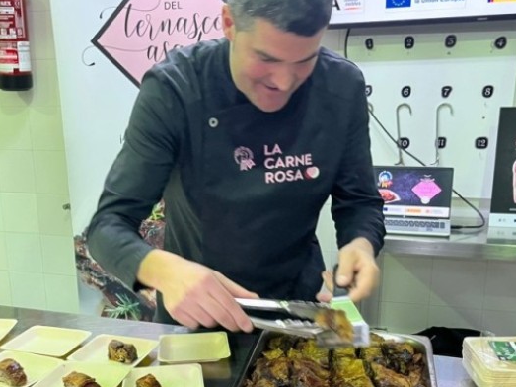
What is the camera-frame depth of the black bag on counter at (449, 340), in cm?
275.0
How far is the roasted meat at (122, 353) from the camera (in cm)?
147.8
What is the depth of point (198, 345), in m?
1.517
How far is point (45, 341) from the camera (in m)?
1.600
